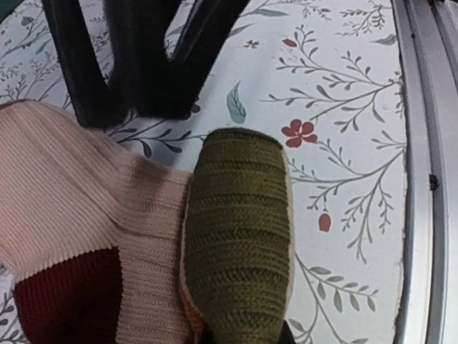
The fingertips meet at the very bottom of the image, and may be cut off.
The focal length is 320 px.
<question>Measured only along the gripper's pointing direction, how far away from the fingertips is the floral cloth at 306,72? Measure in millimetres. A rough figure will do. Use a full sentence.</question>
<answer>Along the gripper's pointing direction, the floral cloth lies ahead of the fingertips by 128 millimetres.</answer>
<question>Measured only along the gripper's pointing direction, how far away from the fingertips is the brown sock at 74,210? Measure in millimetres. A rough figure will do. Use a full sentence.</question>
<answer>Along the gripper's pointing direction, the brown sock at 74,210 lies ahead of the fingertips by 42 millimetres.</answer>
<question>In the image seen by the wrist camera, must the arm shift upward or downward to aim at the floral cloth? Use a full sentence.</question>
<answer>In image space, the end effector points at the floral cloth after moving up.</answer>
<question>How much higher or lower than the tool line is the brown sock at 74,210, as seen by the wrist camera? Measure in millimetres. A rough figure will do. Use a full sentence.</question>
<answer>The vertical component of the brown sock at 74,210's offset from the gripper axis, in the wrist image, is 19 millimetres up.</answer>
